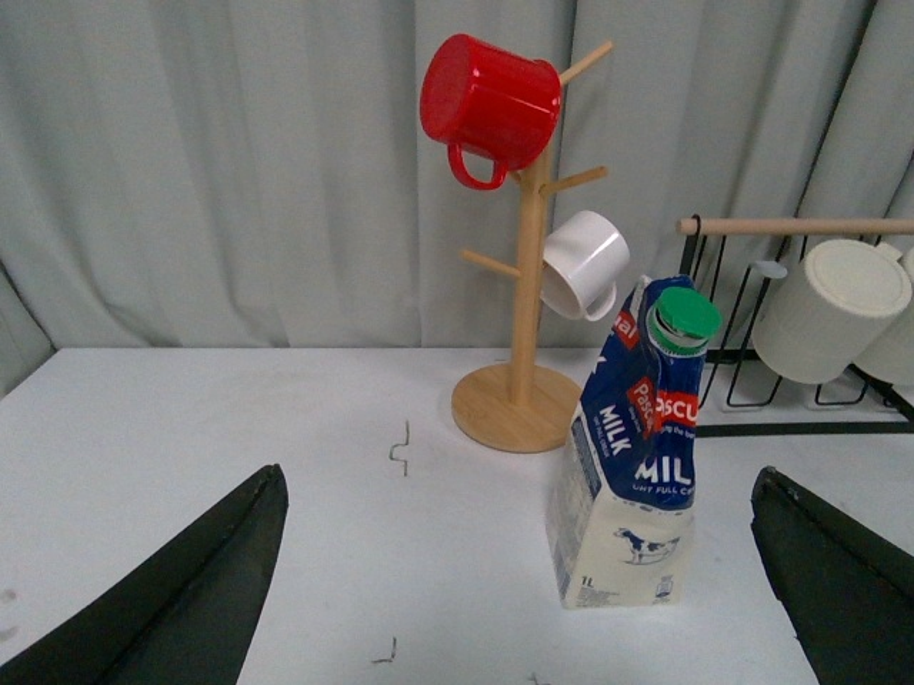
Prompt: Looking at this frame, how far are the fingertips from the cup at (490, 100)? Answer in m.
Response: 0.303

